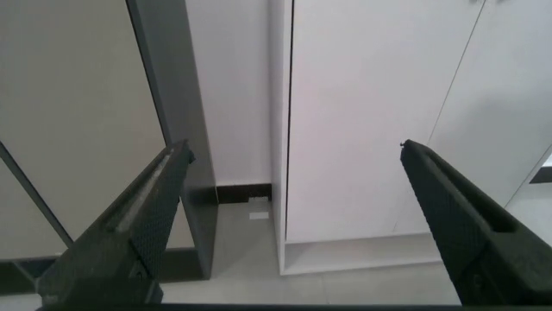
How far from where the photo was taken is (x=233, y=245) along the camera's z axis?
80.4cm

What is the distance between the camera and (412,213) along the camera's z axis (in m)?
0.634

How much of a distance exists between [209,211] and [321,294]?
35.9 centimetres

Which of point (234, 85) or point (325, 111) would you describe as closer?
point (325, 111)

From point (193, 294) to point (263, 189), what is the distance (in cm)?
36.2

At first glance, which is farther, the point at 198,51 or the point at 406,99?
the point at 198,51

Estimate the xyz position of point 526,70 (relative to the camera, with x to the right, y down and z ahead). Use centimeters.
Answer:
(39.7, -14.1, 44.1)

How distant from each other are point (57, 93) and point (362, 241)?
717 mm

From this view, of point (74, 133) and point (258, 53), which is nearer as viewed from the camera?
point (74, 133)

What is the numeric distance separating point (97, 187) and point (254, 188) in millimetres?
479

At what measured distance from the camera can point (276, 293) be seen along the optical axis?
70.2 cm

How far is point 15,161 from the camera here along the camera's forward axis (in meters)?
0.459

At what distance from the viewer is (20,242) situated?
57.6cm

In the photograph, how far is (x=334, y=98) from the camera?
0.439 meters

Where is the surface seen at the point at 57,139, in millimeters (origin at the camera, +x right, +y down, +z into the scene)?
(-343, -32, 442)

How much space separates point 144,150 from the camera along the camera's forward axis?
0.469 meters

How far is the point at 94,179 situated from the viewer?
1.627 feet

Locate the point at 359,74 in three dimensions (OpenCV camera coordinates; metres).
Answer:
(0.125, -0.126, 0.418)

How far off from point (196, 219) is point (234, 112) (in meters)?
0.297

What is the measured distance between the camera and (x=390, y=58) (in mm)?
407

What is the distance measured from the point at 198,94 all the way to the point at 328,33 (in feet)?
1.326
